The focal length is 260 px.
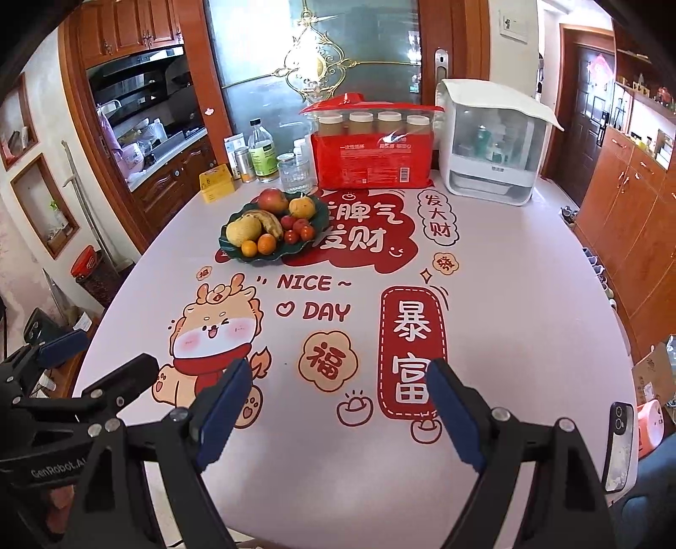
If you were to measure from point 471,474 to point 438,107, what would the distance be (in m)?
0.70

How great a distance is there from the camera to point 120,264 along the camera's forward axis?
1.22 meters

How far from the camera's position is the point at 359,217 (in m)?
0.54

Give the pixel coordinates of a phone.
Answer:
(619,445)

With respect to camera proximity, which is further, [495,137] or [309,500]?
[495,137]

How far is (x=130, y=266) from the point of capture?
4.162 ft

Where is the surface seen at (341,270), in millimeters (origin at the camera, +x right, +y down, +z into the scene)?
(4, -36, 449)

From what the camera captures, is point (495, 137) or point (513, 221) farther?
point (513, 221)

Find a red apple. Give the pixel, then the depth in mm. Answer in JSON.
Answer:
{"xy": [272, 199], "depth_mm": 528}

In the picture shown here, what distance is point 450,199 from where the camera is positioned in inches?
22.51

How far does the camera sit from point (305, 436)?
0.28 metres

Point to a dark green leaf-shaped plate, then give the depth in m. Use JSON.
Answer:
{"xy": [236, 253], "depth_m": 0.477}

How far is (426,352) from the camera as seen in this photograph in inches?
13.21

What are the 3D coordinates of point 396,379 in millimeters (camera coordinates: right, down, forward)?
(74, 115, 317)

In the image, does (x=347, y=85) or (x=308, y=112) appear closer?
(x=308, y=112)

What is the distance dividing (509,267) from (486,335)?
0.17m

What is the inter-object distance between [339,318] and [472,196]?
480 mm

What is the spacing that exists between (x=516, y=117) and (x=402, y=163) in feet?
1.04

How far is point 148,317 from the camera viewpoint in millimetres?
421

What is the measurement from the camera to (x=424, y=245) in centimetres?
47.2
